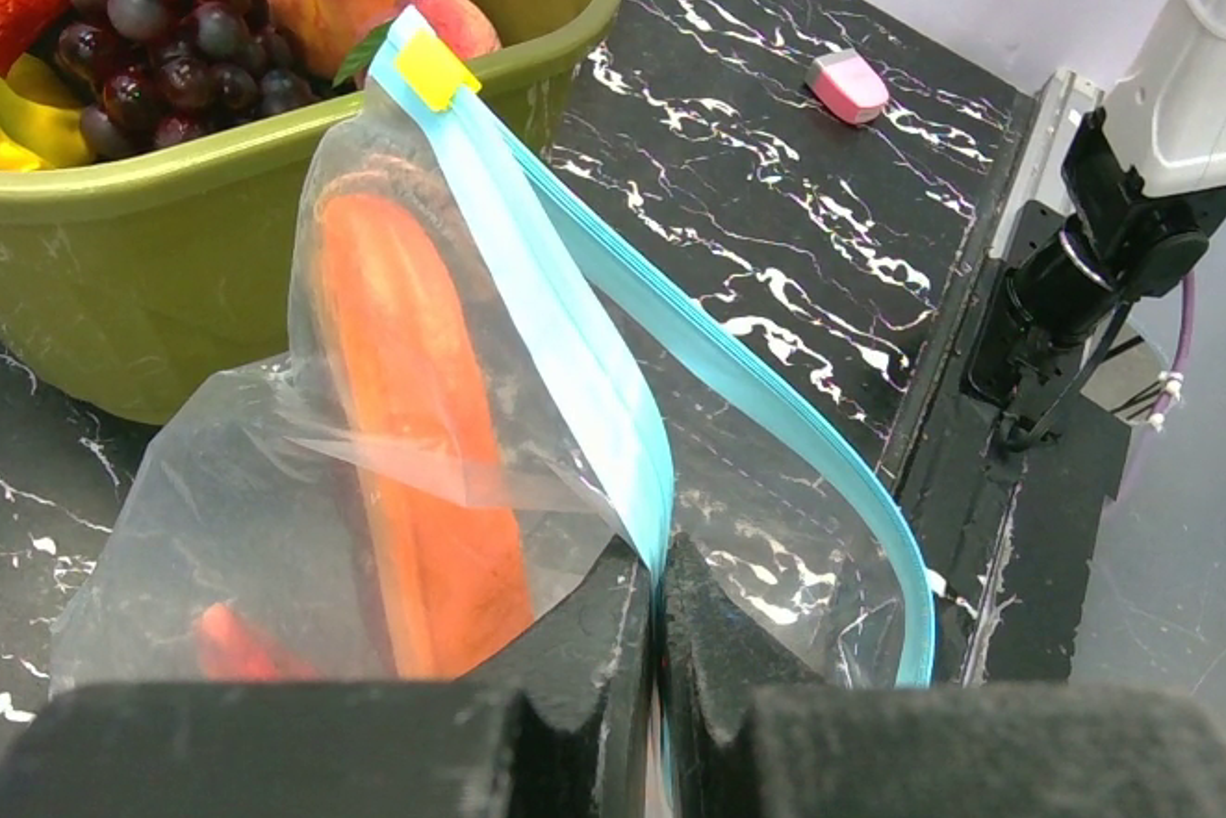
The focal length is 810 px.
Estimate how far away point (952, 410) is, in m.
0.481
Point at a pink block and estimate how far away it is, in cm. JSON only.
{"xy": [850, 84], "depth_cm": 57.4}
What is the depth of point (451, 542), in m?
0.155
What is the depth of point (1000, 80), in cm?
66.6
